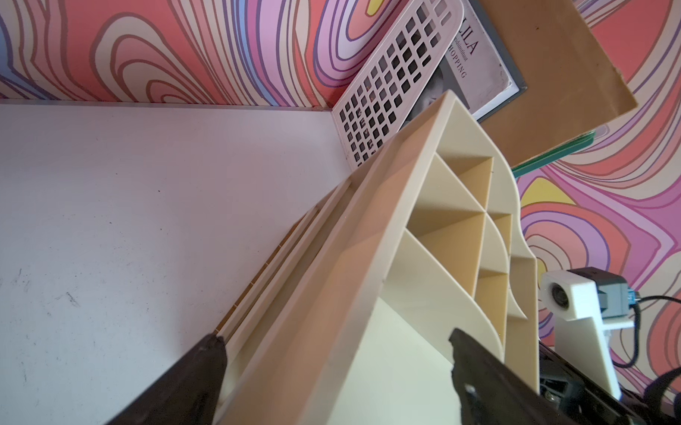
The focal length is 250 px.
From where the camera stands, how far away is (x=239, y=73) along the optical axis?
0.372m

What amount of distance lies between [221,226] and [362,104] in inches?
11.82

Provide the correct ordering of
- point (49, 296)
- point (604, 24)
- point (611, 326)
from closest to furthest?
1. point (611, 326)
2. point (49, 296)
3. point (604, 24)

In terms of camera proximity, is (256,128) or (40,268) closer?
(40,268)

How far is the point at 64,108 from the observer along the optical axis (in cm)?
27.9

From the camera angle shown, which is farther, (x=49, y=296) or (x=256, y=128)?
(x=256, y=128)

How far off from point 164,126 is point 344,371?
38.7cm

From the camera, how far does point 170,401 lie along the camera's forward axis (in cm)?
6.7

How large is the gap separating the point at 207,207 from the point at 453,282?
31.4 cm

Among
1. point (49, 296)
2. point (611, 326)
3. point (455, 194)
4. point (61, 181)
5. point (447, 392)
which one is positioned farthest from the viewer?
point (61, 181)

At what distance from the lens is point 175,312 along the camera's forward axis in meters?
0.277

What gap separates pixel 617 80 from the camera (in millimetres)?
238

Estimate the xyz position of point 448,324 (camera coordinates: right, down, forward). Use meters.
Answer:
(0.061, 0.060, 0.144)

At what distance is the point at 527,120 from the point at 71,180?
516 mm

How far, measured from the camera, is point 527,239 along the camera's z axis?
26.98 inches

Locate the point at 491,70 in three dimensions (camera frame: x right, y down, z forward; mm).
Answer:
(168, -149, 279)

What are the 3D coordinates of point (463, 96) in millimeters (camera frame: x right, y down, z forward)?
(151, -134, 309)

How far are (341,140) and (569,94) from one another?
1.105ft

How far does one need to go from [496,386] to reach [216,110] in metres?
0.437

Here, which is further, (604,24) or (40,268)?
(604,24)

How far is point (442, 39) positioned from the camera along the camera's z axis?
31.4 centimetres

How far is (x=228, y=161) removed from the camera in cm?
36.5

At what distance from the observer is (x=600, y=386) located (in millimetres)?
214
